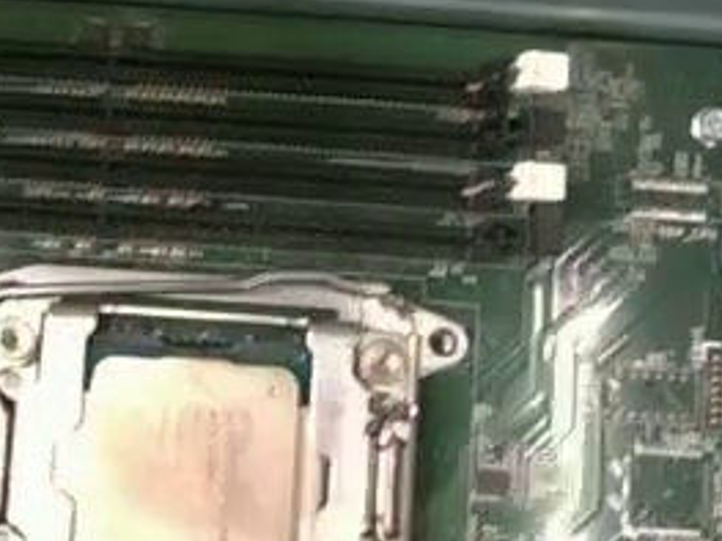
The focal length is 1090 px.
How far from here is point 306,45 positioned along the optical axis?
215mm

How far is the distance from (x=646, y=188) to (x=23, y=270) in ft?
0.40

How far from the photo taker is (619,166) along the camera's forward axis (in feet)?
0.74

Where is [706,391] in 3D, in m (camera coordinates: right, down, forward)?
(0.066, 0.024, 0.224)

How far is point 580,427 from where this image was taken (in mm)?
218

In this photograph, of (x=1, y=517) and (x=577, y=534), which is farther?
(x=577, y=534)

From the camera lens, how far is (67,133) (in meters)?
0.20

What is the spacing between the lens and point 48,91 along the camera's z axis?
0.20 metres

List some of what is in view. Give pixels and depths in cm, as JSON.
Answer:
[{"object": "silver cpu cover", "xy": [374, 459], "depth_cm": 20.4}]

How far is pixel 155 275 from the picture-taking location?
206 millimetres

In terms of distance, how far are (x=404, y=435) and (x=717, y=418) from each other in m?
0.06

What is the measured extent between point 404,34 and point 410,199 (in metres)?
0.03

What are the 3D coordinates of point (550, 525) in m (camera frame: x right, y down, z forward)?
(0.035, 0.049, 0.215)

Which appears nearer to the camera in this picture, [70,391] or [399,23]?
[70,391]

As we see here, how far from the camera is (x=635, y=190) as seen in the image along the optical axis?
0.741 feet

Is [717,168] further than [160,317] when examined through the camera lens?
Yes

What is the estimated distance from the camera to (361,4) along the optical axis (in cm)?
21.5
